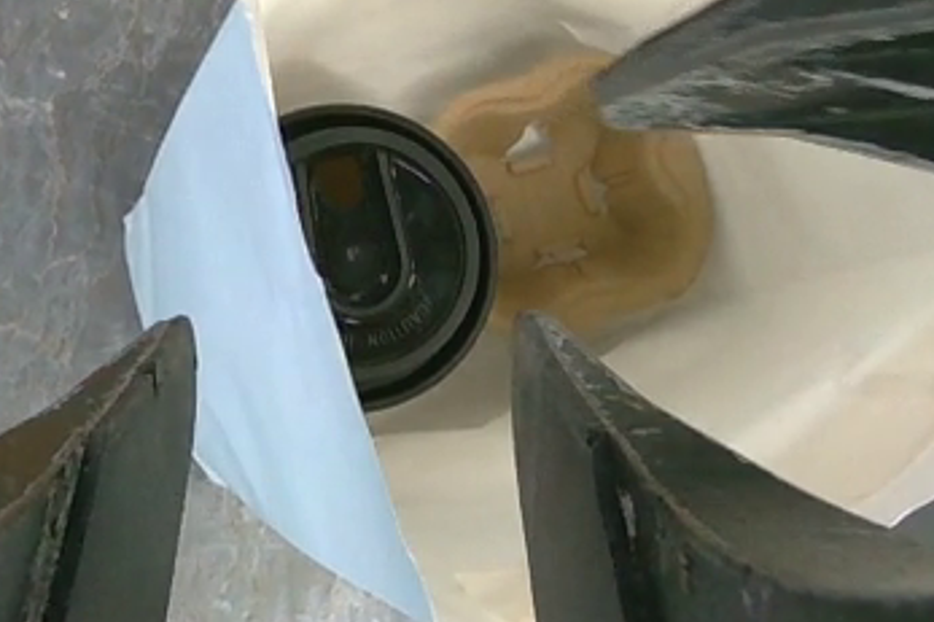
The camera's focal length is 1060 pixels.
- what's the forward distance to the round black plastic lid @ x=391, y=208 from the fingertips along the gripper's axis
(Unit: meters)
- 0.107m
